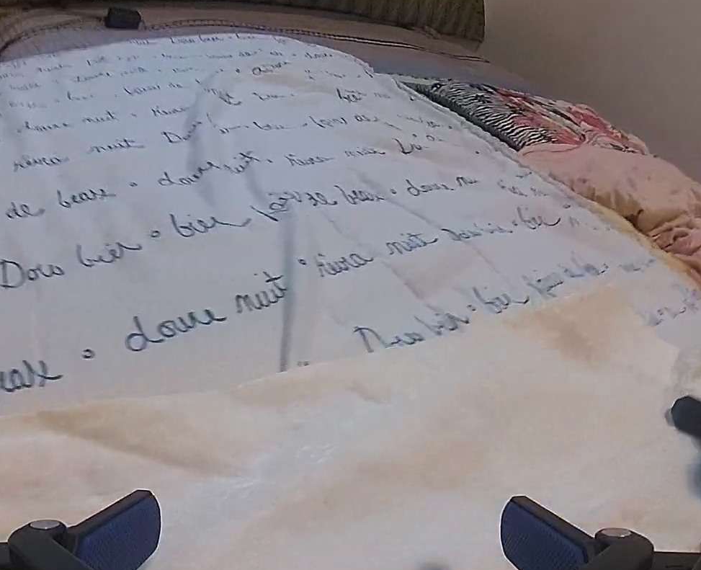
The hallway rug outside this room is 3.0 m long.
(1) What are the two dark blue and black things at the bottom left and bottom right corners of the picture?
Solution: Gripper jaws
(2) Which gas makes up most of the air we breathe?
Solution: Nitrogen
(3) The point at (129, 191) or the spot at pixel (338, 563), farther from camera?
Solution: the point at (129, 191)
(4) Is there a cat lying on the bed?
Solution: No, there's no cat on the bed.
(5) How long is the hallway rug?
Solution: The hallway rug is 3.0 m long.
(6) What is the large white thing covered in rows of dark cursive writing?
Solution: It's a piece of bedding spread out over the bed.
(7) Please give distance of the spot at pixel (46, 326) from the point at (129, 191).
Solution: 12.9cm
